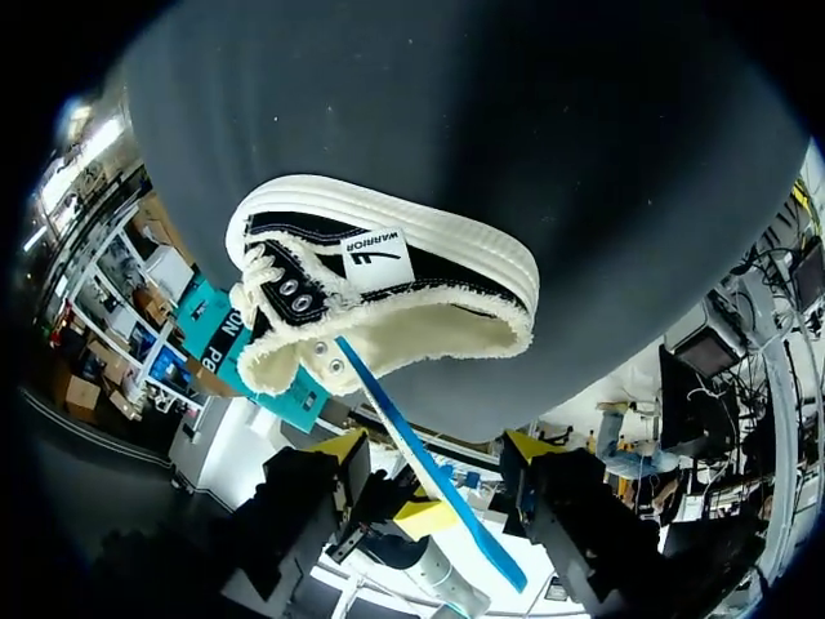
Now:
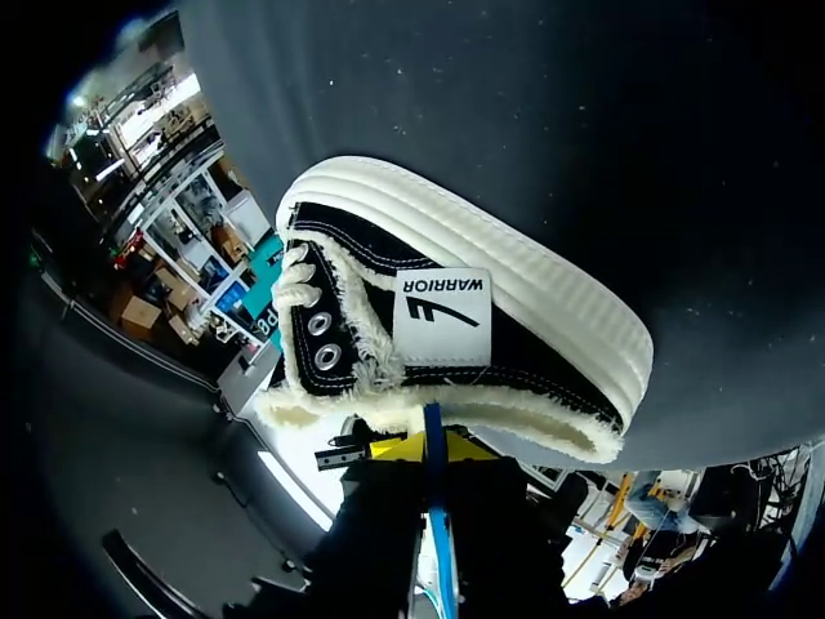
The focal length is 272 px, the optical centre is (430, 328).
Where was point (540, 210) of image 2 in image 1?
[429, 185]
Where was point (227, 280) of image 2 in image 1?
[156, 345]
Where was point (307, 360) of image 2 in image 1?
[286, 309]
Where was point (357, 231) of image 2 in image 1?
[305, 223]
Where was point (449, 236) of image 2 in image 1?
[371, 213]
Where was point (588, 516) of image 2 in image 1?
hidden
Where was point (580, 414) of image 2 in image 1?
[486, 296]
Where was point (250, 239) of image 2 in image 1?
[173, 295]
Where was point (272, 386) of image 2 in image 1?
[258, 340]
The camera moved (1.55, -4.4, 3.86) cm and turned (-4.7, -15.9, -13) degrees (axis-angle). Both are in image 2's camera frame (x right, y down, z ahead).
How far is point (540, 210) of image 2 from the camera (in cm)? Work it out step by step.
Match in image 1: (429, 185)
Lens distortion: too large to triangulate
Estimated depth ≈ 8.9 cm
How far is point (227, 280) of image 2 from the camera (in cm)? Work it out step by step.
Match in image 1: (156, 345)
Lens distortion: too large to triangulate
Estimated depth ≈ 226.0 cm
